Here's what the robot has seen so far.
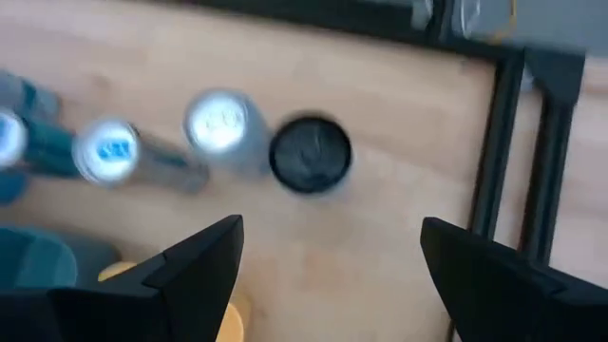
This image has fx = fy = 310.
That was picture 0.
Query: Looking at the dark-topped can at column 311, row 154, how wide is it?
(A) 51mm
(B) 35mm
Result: (A)
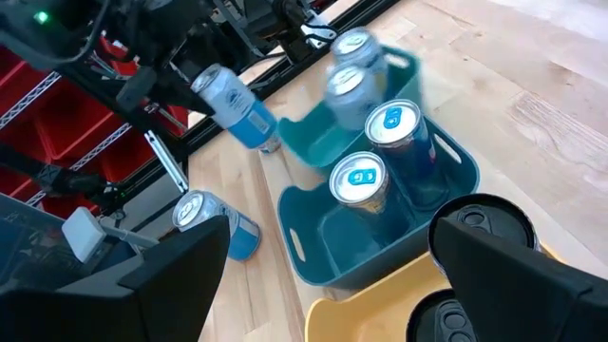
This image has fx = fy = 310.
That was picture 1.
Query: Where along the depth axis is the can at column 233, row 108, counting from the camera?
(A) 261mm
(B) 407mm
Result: (B)
